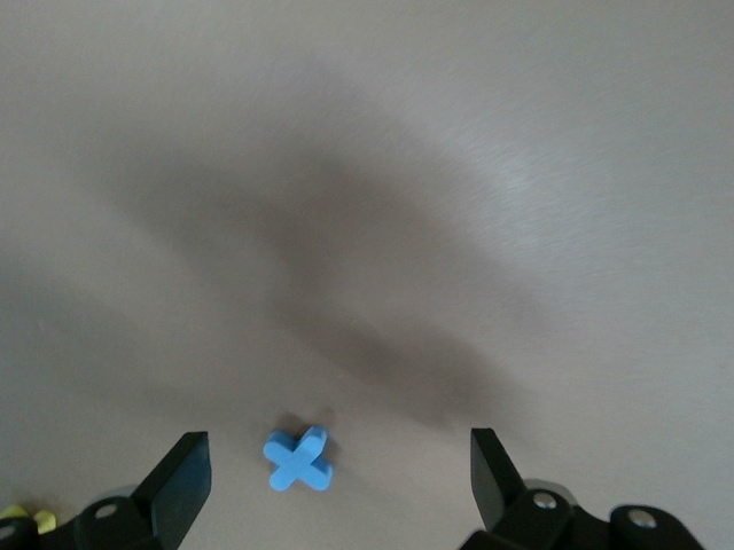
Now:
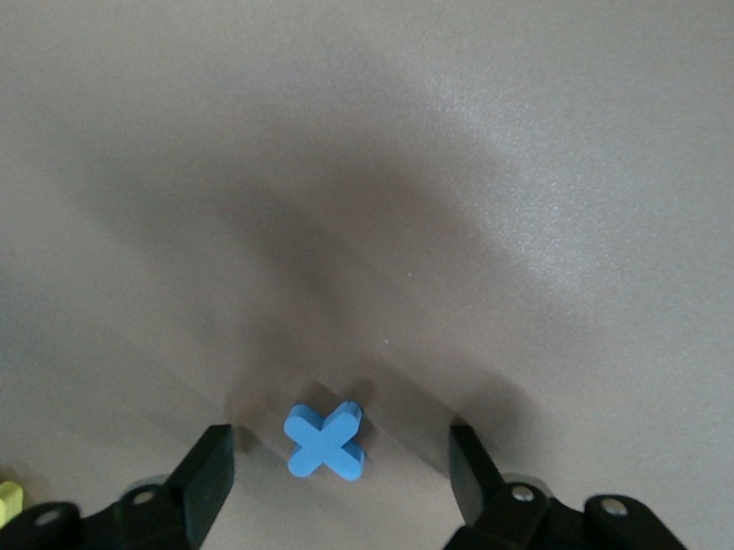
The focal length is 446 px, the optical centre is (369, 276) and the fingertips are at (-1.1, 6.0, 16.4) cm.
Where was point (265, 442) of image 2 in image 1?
[250, 463]
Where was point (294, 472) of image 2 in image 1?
[274, 487]
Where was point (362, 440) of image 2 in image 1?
[330, 456]
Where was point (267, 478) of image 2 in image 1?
[254, 492]
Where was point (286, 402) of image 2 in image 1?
[264, 430]
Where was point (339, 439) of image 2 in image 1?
[308, 458]
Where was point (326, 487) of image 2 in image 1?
[302, 497]
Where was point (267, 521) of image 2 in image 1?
[257, 528]
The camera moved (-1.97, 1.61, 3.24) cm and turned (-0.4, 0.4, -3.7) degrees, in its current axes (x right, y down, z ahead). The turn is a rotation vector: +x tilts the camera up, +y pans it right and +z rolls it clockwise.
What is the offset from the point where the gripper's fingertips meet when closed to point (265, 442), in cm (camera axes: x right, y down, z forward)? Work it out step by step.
In image 1: (250, 463)
Lens distortion: small
Without the rotation = (250, 463) rotated by (0.4, -0.4, 3.7) degrees = (235, 452)
Parallax in x = 235 - 265 = -30 px
Pixels from centre = 235 - 369 = -134 px
Depth = (focal length * move right - pixels from centre * move ahead) / parallax = (446 * (-1.97) - (-134) * 3.24) / (-30) = (-878.62 - (-434.16)) / (-30) = -444.46 / (-30) = 14.8 cm
Right of the camera = (x - centre x) * depth / focal length = (265 - 369) * 14.8 / 446 = -3.5 cm
Down from the camera = (y - centre y) * depth / focal length = (442 - 276) * 14.8 / 446 = 5.5 cm
Offset = (right, down, depth) - fingertips = (-3.5, 5.5, 14.8) - (-1.1, 6.0, 16.4) = (-2.4, -0.5, -1.6) cm
Between the fingers? maybe
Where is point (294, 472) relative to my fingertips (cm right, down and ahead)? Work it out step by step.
In image 1: (274, 487)
Lens distortion: small
Without the rotation = (274, 487) rotated by (0.4, -0.4, 3.7) degrees = (258, 477)
Parallax in x = 258 - 294 = -36 px
Pixels from centre = 258 - 369 = -111 px
Depth = (focal length * move right - pixels from centre * move ahead) / parallax = (446 * (-1.97) - (-111) * 3.24) / (-36) = (-878.62 - (-359.64)) / (-36) = -518.98 / (-36) = 14.4 cm
Right of the camera = (x - centre x) * depth / focal length = (294 - 369) * 14.4 / 446 = -2.4 cm
Down from the camera = (y - centre y) * depth / focal length = (472 - 276) * 14.4 / 446 = 6.3 cm
Offset = (right, down, depth) - fingertips = (-2.4, 6.3, 14.4) - (-1.1, 6.0, 16.4) = (-1.3, 0.3, -2.0) cm
Between the fingers? yes
